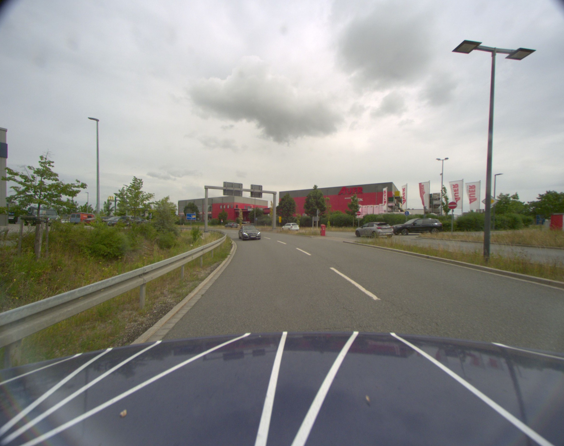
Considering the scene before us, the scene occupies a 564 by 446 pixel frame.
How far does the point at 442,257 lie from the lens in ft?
27.7

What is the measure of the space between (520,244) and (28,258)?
22.6m

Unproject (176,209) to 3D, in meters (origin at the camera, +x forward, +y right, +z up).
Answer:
(30.54, -15.12, 1.86)

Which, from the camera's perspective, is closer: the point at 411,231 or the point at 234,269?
the point at 234,269

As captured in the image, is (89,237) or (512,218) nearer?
(89,237)

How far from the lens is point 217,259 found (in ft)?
32.5

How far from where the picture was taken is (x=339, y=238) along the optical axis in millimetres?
21337

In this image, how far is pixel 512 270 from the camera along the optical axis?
583 cm

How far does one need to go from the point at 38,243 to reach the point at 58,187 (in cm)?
249

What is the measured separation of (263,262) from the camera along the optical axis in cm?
921

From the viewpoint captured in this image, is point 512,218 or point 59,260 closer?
point 59,260

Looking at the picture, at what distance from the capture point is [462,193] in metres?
28.3

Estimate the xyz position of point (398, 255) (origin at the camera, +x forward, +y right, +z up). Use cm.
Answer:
(916, 517, -143)

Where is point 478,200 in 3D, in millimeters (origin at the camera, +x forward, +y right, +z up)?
(29285, 28017, 3183)

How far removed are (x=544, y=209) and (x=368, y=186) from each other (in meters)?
39.1

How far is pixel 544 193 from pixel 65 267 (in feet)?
325

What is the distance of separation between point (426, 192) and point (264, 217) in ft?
164

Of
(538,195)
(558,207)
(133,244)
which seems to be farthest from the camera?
(538,195)

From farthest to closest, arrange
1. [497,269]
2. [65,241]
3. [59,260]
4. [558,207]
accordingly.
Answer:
[558,207] → [65,241] → [59,260] → [497,269]

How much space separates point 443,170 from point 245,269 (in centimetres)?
3558

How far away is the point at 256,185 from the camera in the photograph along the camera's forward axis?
113 ft

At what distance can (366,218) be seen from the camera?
3503 centimetres

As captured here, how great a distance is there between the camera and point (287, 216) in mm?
58388
